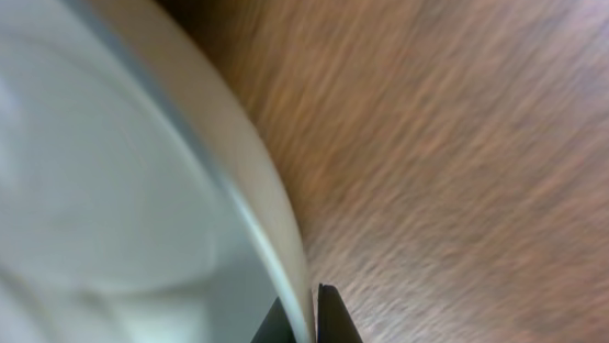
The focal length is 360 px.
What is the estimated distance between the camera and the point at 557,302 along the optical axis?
105mm

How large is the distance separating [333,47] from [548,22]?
44mm

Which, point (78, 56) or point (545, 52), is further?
point (78, 56)

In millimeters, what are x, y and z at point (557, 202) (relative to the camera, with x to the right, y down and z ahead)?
(64, 8, 91)

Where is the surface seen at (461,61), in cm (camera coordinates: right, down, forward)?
(3.5, -2.4, 7.9)

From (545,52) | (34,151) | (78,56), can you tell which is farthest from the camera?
(34,151)

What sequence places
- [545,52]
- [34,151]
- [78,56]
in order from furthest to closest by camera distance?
1. [34,151]
2. [78,56]
3. [545,52]

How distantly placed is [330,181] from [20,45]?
9.5cm

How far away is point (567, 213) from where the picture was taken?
0.300ft

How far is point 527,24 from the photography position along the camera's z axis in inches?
2.89

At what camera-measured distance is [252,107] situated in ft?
0.312

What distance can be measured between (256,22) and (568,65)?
0.227 feet

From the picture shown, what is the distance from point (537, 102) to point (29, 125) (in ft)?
0.472

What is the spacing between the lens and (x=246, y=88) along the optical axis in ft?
0.305

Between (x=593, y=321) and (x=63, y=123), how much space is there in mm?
171

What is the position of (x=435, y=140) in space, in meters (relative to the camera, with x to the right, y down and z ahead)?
(0.033, -0.008, 0.089)

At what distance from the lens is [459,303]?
113 mm

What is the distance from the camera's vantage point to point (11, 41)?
0.098 metres

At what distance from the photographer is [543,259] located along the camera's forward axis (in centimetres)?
9.9

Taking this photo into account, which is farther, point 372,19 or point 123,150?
point 123,150

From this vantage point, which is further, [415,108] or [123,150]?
[123,150]

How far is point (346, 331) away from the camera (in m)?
0.069
